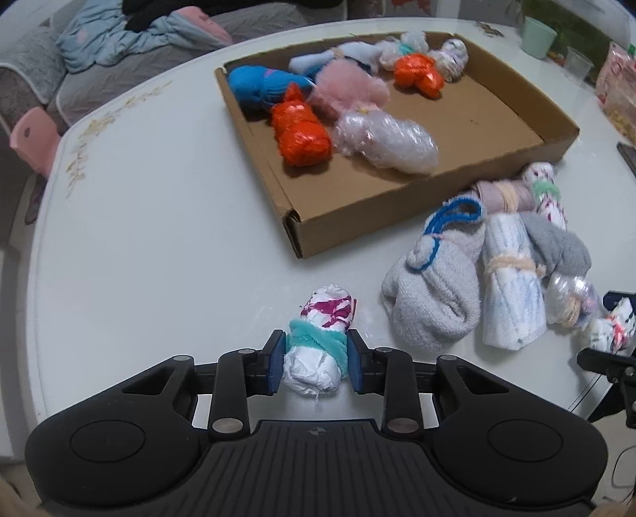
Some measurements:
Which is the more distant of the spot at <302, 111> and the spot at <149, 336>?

the spot at <302, 111>

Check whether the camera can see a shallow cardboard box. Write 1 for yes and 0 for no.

1

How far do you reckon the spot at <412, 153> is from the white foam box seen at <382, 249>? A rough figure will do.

not visible

